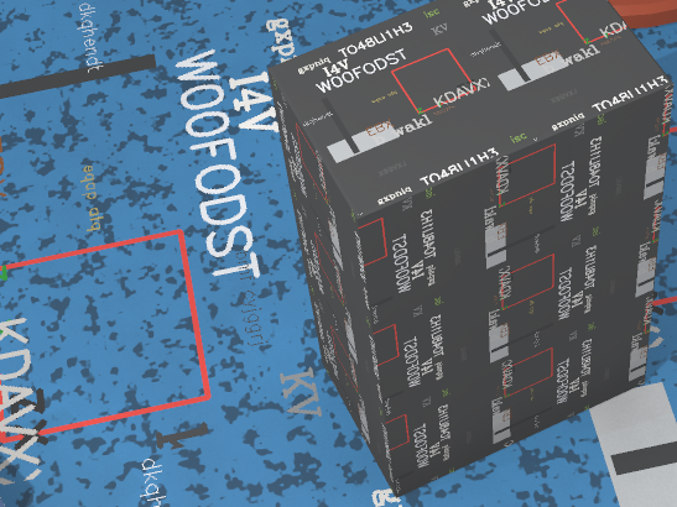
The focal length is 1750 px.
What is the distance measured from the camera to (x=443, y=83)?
0.50 meters

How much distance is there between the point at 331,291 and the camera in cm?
56.2

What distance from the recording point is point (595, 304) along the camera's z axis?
0.57 metres

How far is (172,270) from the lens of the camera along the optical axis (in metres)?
0.68

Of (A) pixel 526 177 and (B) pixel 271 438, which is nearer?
(A) pixel 526 177

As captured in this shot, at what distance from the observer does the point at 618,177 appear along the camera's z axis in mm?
517

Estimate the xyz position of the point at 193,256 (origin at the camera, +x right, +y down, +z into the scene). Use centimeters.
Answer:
(-5.6, 0.1, 67.8)

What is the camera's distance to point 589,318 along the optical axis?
0.57m

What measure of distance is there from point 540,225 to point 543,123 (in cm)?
4.1

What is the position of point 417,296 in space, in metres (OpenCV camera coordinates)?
(0.023, 0.013, 0.518)

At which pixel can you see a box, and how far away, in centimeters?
(478,213), 49.9 centimeters

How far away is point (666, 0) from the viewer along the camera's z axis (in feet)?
2.34

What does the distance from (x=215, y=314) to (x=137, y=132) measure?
0.320 feet

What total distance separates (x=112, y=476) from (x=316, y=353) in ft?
0.28

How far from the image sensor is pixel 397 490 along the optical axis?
606 millimetres

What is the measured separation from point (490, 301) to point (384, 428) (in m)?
0.06
